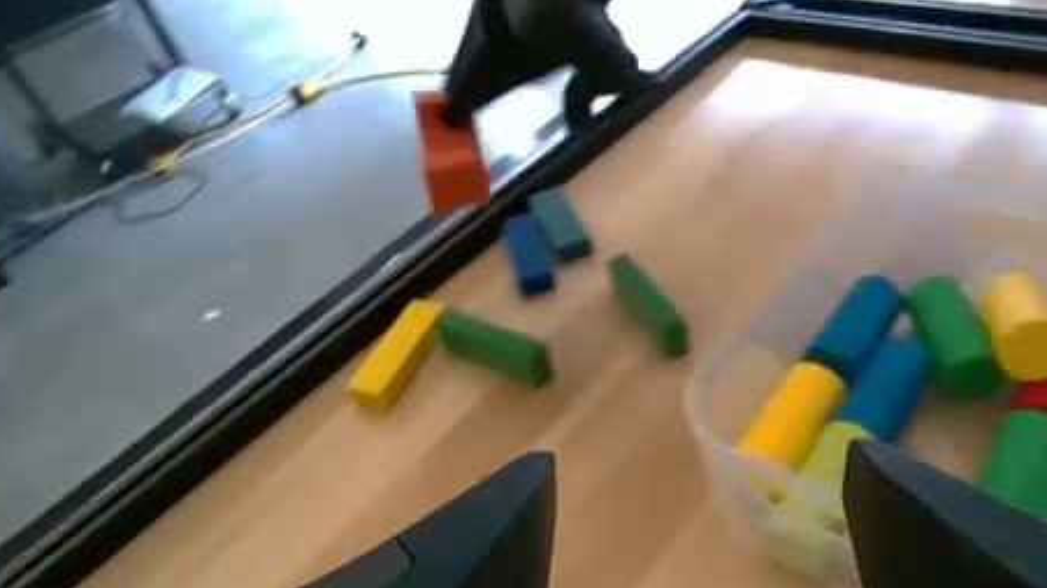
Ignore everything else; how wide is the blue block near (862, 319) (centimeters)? 2.7 cm.
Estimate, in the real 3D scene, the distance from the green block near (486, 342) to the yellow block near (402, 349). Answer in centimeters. 5.4 cm.
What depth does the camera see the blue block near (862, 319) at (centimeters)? 37.5 cm.
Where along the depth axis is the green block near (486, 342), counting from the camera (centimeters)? 42.8 cm.
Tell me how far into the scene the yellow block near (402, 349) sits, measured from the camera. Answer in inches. 17.5 in.
